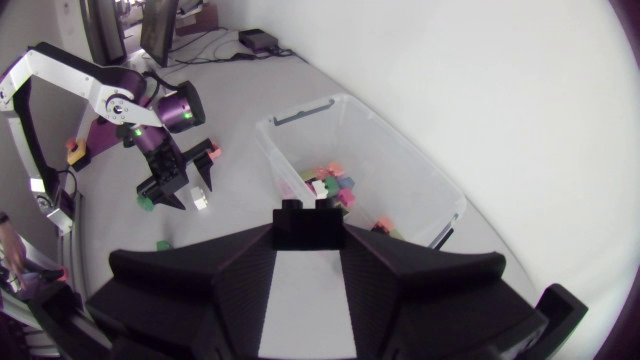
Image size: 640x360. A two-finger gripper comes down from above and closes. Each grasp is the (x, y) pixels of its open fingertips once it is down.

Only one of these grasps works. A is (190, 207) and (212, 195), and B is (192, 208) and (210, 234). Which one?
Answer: A

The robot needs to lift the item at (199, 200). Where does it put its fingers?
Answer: [[191, 205], [210, 194]]

